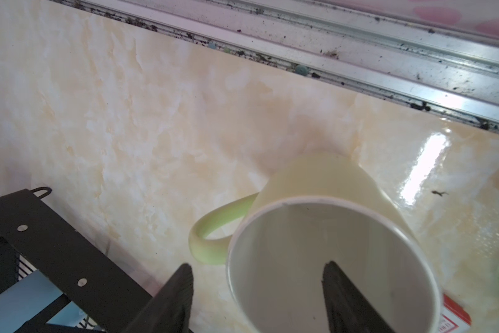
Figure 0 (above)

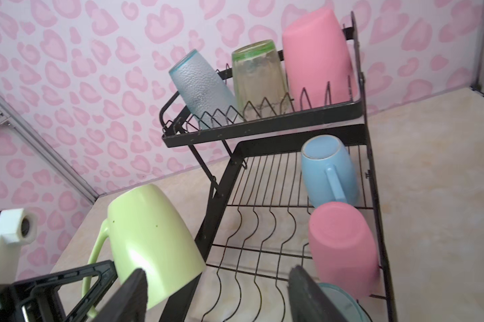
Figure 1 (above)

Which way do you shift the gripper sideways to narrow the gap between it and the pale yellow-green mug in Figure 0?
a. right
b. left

a

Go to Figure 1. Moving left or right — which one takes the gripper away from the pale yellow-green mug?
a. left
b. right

b

